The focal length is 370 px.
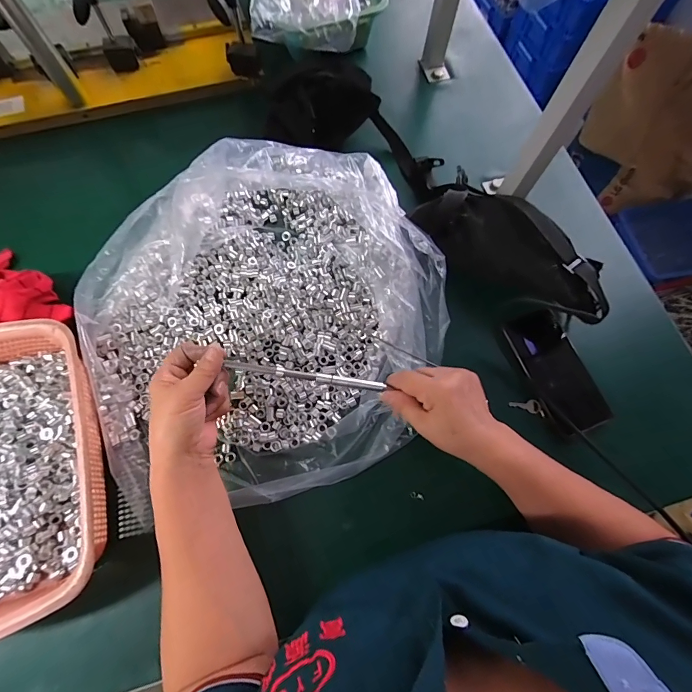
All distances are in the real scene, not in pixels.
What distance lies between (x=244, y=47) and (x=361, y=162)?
0.294 metres

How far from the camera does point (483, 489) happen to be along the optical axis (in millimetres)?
418

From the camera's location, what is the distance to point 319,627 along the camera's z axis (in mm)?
263

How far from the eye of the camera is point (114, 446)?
425 millimetres

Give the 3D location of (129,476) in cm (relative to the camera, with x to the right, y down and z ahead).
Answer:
(-24.8, 14.9, 42.5)

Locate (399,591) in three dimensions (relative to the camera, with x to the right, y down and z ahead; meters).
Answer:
(0.040, 0.184, 0.278)

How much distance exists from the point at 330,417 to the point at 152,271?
0.301 m

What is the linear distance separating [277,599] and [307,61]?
0.765 m

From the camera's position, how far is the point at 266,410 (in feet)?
1.478

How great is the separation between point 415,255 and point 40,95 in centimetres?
66.1

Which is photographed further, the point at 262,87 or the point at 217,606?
the point at 262,87

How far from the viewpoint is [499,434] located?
0.382 meters

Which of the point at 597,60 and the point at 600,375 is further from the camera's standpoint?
the point at 600,375

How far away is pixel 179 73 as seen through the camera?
24.51 inches

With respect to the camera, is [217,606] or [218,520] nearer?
[217,606]

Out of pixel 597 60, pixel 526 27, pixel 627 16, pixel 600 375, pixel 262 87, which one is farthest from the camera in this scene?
pixel 526 27

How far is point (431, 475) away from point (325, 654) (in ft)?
0.752

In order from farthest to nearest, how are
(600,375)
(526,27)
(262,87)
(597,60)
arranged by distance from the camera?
1. (526,27)
2. (262,87)
3. (600,375)
4. (597,60)

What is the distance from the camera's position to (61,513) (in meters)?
0.401

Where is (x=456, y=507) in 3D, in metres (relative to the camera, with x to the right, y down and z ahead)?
(0.126, 0.185, 0.423)

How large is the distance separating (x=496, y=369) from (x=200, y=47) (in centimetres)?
71.3

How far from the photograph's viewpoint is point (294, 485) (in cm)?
42.1

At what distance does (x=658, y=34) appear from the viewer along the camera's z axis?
36.19 inches
